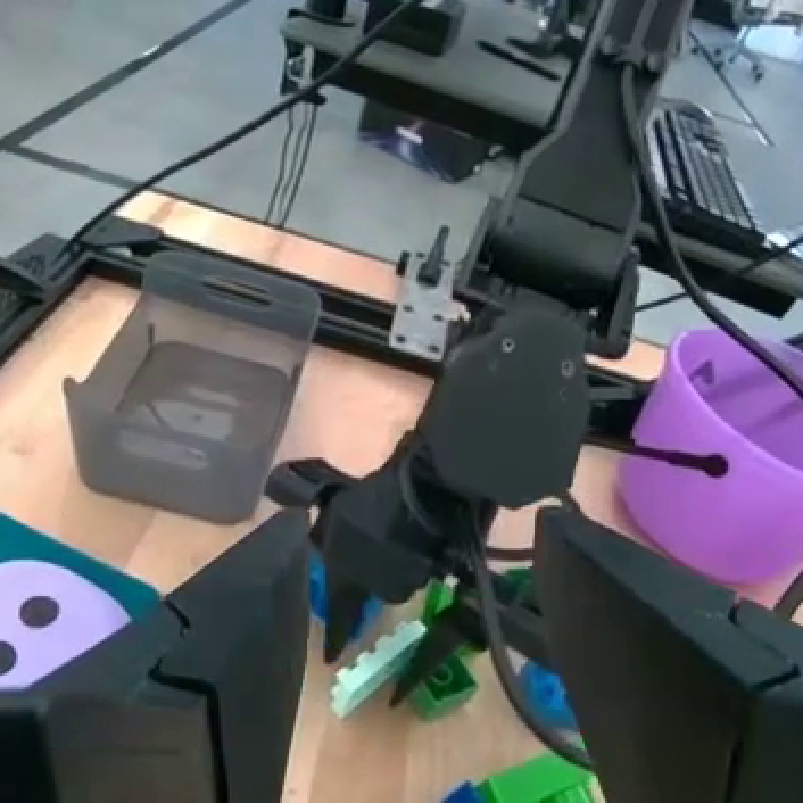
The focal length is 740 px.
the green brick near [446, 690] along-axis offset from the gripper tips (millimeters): 247
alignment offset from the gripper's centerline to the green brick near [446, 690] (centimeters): 5 right and 25 down
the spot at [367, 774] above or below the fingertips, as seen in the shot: below
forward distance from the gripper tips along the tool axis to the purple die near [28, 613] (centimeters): 18
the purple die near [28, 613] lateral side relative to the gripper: left
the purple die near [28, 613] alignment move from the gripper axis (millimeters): 154 left and 145 down
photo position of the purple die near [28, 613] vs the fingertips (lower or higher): lower
